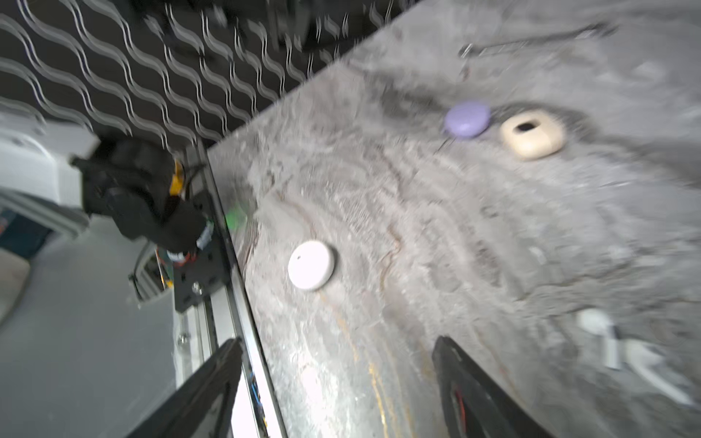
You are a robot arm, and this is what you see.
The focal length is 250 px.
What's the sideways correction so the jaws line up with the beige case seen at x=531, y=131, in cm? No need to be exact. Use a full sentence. Compared with the fingertips, the beige case seen at x=531, y=131 sits off to the side by 19 cm right.
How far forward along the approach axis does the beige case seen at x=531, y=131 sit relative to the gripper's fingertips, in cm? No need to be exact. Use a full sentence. Along the tool axis, the beige case seen at x=531, y=131 sits beyond the tool tip by 18 cm.
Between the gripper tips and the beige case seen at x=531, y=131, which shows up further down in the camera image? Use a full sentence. In the camera image, the gripper tips appear further down.
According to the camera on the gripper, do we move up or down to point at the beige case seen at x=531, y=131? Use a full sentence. Going by the hand-eye camera, the hand must shift toward the beige case seen at x=531, y=131 up.
